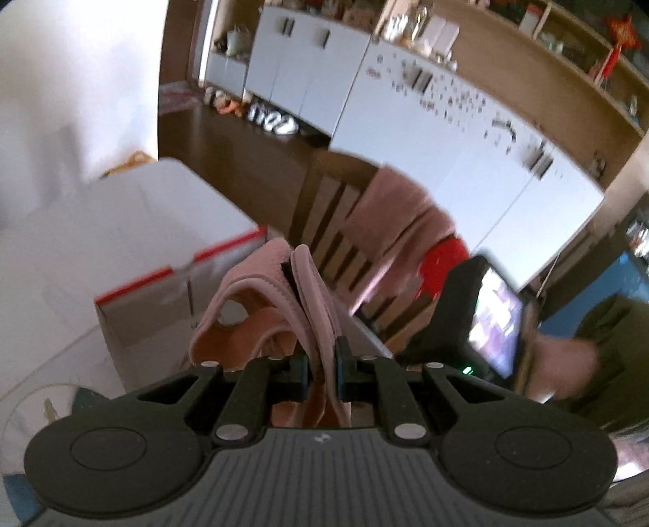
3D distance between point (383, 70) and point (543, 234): 1.37 meters
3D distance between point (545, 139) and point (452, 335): 1.69 meters
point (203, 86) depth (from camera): 2.45 meters
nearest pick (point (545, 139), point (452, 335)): Point (452, 335)
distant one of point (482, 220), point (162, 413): Point (482, 220)
